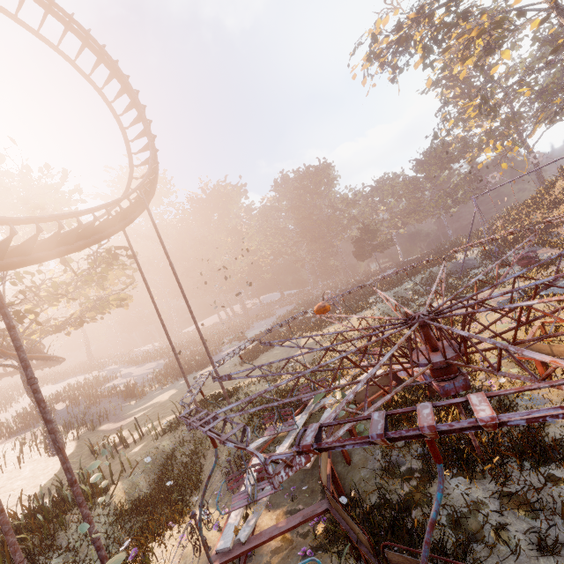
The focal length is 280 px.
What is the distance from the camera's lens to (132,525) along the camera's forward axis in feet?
29.7

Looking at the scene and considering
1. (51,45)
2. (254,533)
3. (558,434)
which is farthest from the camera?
(51,45)

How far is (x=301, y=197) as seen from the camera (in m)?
61.4

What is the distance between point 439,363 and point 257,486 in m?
4.64

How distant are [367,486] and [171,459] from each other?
8934mm

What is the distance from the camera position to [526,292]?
15.4m

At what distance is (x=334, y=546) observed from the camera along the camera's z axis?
18.3 ft

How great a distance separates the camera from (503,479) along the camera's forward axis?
539 cm

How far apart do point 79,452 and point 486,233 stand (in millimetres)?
44288

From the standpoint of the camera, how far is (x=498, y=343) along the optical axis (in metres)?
3.17

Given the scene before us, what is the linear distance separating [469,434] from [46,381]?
52440 mm

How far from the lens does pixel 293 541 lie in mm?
6770

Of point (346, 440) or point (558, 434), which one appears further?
point (558, 434)

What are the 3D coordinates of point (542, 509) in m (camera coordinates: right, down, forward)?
(4.27, 3.74, 4.63)

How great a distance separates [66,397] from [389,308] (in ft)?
116

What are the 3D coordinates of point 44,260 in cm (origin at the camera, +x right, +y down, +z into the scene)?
(-796, -72, 945)

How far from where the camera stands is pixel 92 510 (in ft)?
31.3

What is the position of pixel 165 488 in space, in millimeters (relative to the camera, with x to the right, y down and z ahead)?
(-4380, 7752, 10578)

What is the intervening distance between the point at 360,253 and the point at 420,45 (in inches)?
1071

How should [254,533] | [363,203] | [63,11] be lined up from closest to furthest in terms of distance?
1. [254,533]
2. [63,11]
3. [363,203]

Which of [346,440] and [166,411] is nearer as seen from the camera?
[346,440]

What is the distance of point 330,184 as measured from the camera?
6209cm

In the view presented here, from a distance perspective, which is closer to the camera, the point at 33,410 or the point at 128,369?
the point at 33,410
